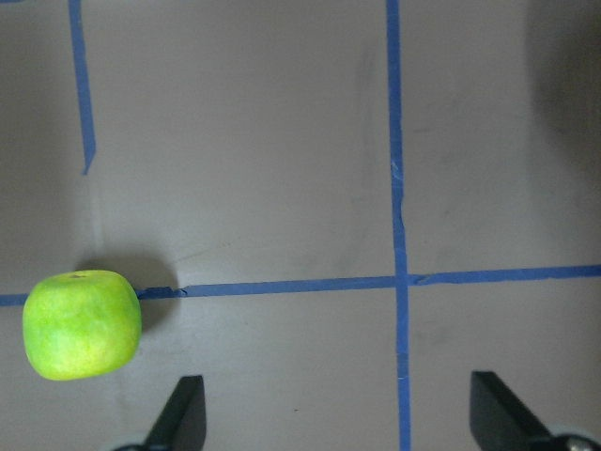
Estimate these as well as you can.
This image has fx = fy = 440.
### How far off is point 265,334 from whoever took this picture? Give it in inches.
About 14.4 inches.

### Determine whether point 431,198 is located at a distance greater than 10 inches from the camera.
Yes.

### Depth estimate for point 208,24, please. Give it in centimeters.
About 33.1 centimeters.

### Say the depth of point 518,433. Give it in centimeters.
About 11.1 centimeters.

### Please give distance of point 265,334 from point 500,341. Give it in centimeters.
About 19.7 centimeters.

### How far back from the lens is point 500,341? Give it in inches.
About 14.4 inches.

